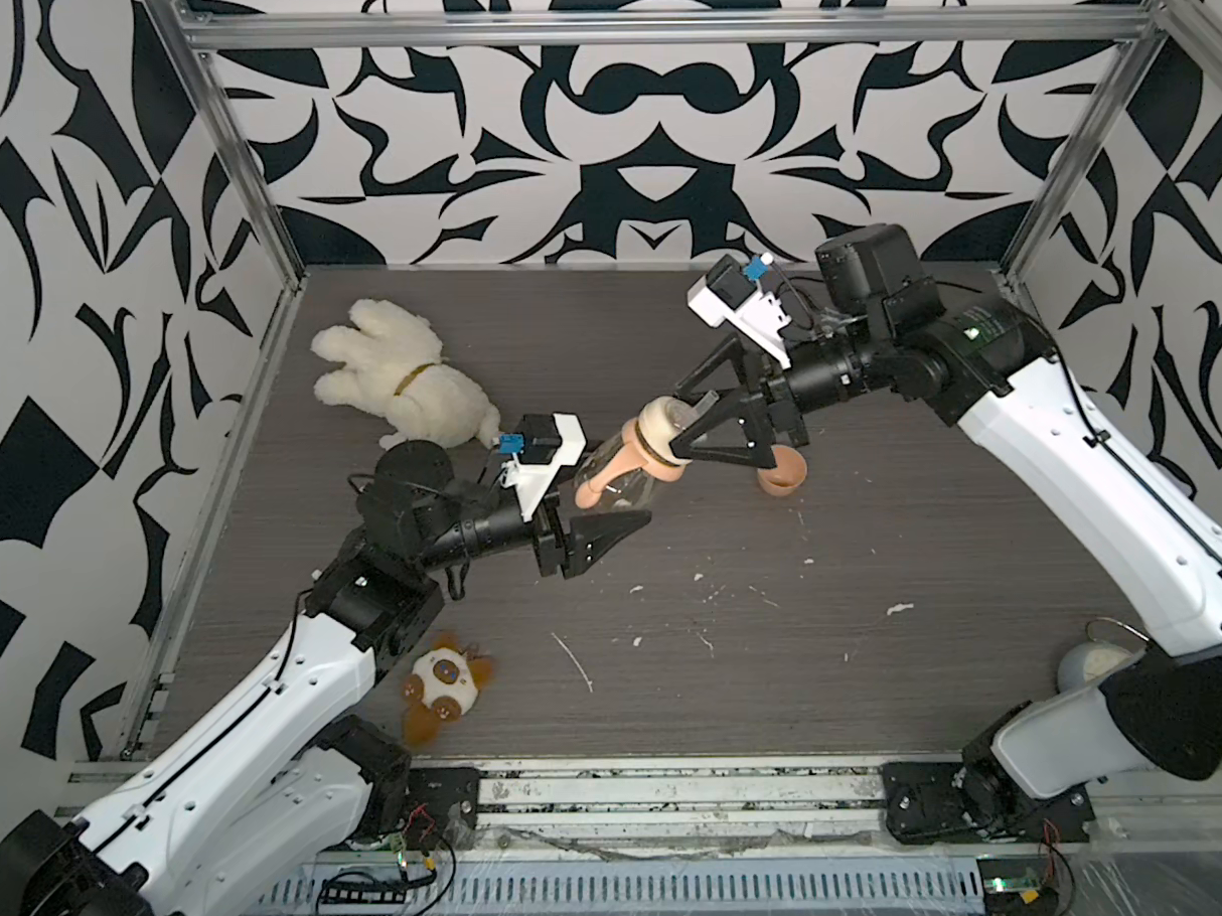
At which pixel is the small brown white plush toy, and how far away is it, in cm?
(445, 683), 80.5 cm
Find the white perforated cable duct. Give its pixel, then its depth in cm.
(716, 886), 71.9 cm
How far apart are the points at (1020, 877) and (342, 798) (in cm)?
62.8
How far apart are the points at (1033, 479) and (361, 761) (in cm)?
57.6
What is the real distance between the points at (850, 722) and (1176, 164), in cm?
76.2
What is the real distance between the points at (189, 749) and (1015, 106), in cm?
115.7
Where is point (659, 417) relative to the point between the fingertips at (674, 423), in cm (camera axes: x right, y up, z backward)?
-1.3, 0.6, 0.9
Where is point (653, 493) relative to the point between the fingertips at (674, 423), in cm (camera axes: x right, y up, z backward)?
-1.7, -6.3, -2.1
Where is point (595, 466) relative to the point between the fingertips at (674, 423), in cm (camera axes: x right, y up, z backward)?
-6.8, -4.7, -6.8
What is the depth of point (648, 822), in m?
0.748
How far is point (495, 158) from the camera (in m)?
1.106
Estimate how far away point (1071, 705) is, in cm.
56.3
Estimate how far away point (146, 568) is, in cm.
90.7
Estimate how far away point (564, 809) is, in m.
0.765
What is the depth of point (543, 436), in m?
0.576
